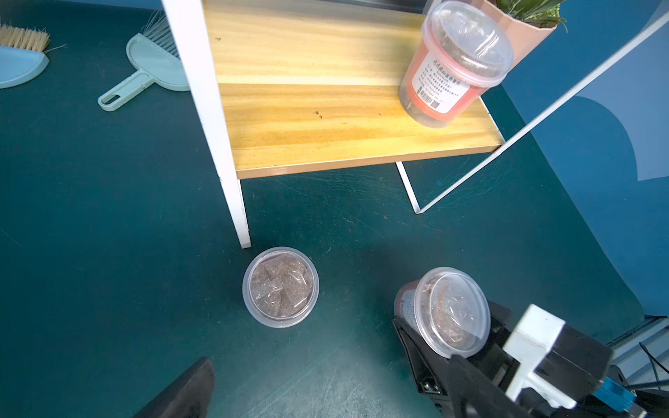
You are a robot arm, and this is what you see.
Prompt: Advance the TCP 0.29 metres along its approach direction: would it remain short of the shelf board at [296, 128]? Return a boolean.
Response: false

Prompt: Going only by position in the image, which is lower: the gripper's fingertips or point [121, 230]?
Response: the gripper's fingertips

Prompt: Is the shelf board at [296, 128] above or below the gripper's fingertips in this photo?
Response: above

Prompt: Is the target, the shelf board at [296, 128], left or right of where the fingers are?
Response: left

